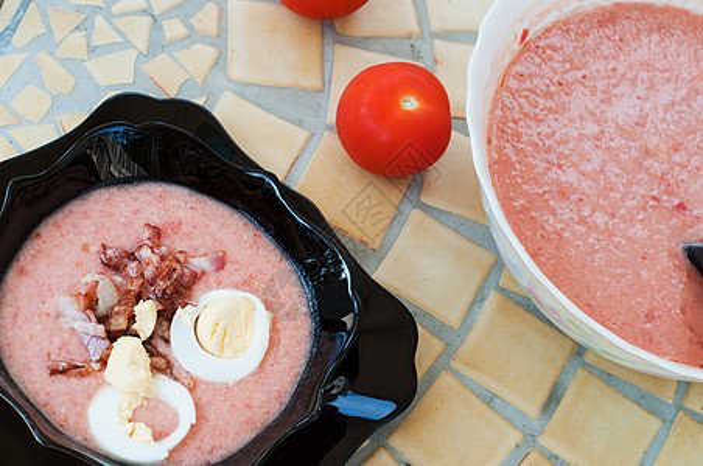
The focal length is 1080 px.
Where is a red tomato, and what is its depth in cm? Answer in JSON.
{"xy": [394, 118], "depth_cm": 58.1}
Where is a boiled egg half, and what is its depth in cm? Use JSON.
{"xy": [221, 336], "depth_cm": 56.0}
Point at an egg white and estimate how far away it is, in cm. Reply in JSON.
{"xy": [215, 362], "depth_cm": 55.8}
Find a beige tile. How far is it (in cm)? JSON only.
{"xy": [514, 354], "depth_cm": 59.4}
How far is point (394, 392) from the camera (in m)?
0.562
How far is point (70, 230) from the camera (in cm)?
57.5
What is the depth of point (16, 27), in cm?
62.5
